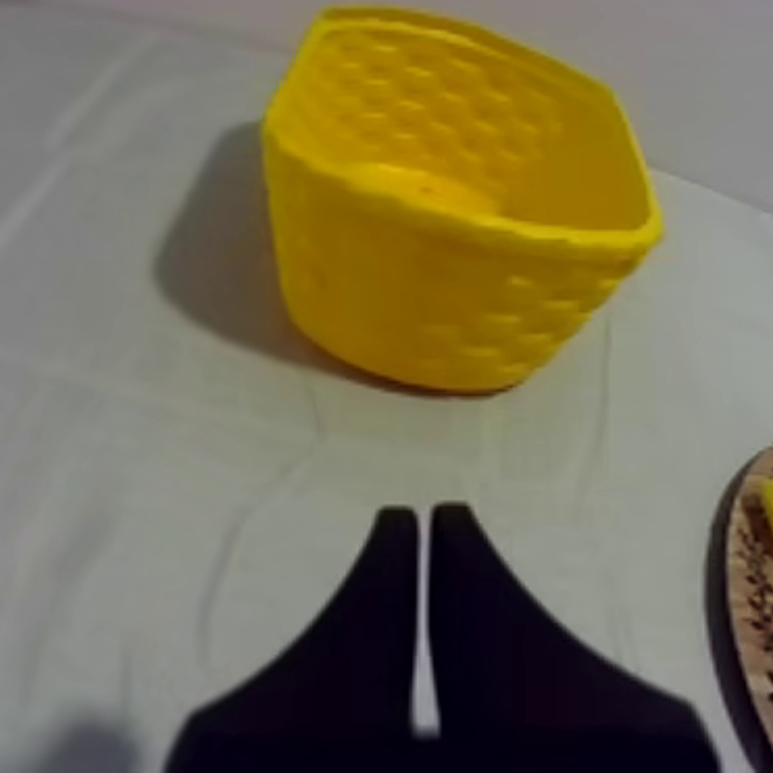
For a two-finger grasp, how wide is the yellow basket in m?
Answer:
Around 0.17 m, I'd say.
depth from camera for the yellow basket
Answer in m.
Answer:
I'd estimate 0.35 m.
